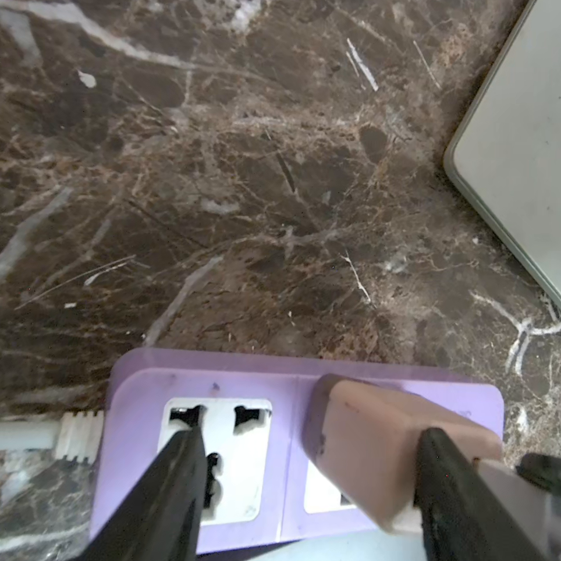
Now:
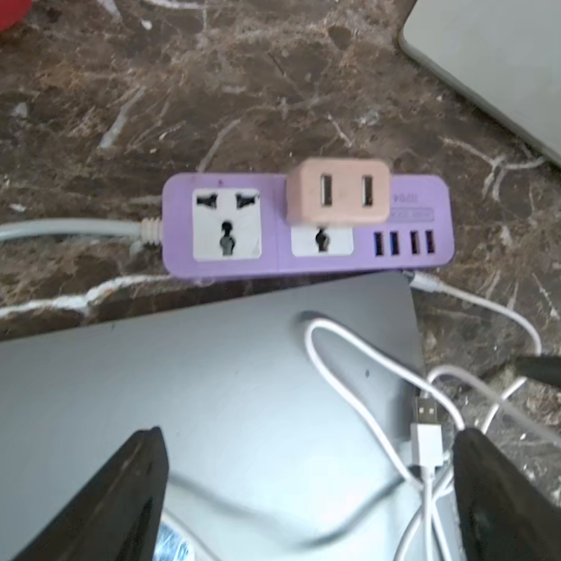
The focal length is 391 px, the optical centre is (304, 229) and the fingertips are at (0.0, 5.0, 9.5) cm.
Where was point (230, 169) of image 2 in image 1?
[201, 342]
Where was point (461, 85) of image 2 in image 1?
[504, 232]
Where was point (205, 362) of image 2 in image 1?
out of view
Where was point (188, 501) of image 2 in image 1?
out of view
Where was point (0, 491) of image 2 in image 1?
out of view
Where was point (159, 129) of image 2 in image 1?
[86, 267]
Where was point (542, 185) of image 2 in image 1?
out of view
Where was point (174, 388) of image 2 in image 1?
out of view
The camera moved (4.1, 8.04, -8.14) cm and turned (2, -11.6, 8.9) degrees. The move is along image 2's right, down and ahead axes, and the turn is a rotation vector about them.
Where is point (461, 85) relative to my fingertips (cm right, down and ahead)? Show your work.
Match in image 1: (504, 232)
Lens distortion: small
Corrected for the turn = (504, 232) rotated by (-2, 11.6, -8.9) degrees = (615, 205)
Shift in x = 615 - 461 = 154 px
Pixels from centre = 615 - 304 = 311 px
Depth = (focal length * move right - pixels from centre * move ahead) / shift = (391 * 4.1 - 311 * (-8.14)) / 154 = (1603.1 - (-2531.54)) / 154 = 4134.64 / 154 = 26.8 cm
Right of the camera ≈ 10.8 cm
Down from the camera ≈ -9.2 cm
From the fingertips = (right, down, depth) - fingertips = (10.8, -9.2, 26.8) - (0.0, 5.0, 9.5) = (10.8, -14.2, 17.3) cm
Would closing now pinch that exact spot? no
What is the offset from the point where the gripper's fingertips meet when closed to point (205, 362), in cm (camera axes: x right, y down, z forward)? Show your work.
Match in image 1: out of view, so can't triangulate
Estimated depth ≈ 20.0 cm
Right of the camera ≈ -5.1 cm
Down from the camera ≈ 6.3 cm
From the fingertips = (right, down, depth) - fingertips = (-5.1, 6.3, 20.0) - (0.0, 5.0, 9.5) = (-5.1, 1.3, 10.5) cm
Would closing now pinch that exact spot? no
